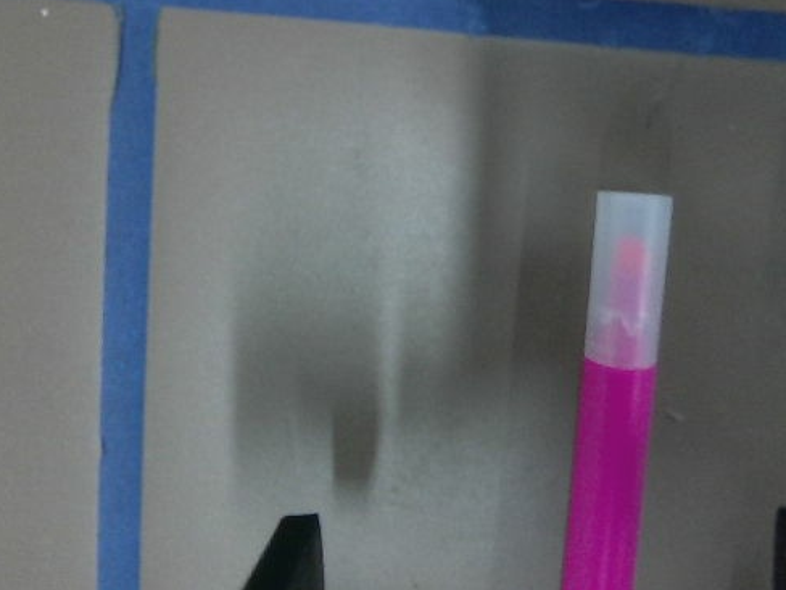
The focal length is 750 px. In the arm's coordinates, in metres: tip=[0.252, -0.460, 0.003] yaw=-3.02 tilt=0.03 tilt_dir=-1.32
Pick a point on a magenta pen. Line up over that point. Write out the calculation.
Magenta pen: pixel (611, 484)
Where the gripper would land: (540, 509)
Gap right in the image ~ 0.015 m
Gap up in the image ~ 0.008 m
Image right, in the arm's axes = (cos(yaw), sin(yaw)) = (cos(-3.02), sin(-3.02)) = (-0.993, -0.121)
Image up, in the arm's axes = (-sin(yaw), cos(yaw)) = (0.121, -0.993)
Move = gap right * image right + gap up * image up = 0.015 * (-0.993, -0.121) + 0.008 * (0.121, -0.993) = (-0.014, -0.010) m
Target = tip + move = (0.252, -0.460) + (-0.014, -0.010) = (0.238, -0.470) m
Length of the move = sqrt((-0.014)**2 + (-0.010)**2) = 0.017 m
Lined up already (within 0.02 m)? 0.017 < 0.02, so yes
